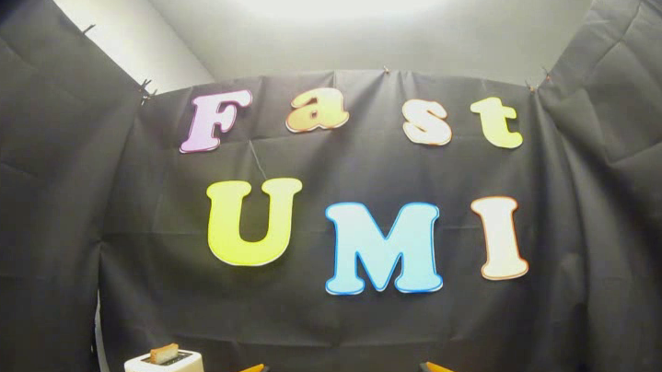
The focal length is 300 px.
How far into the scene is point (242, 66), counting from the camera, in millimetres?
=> Estimated at 2548 millimetres.
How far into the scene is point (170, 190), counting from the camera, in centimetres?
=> 99.6 centimetres, roughly.
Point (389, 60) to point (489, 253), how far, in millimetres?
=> Just about 2009 millimetres.
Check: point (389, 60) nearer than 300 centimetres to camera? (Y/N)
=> Y.
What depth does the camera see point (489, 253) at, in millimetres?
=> I'd say 743 millimetres.
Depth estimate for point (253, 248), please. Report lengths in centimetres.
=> Somewhere near 84.2 centimetres.
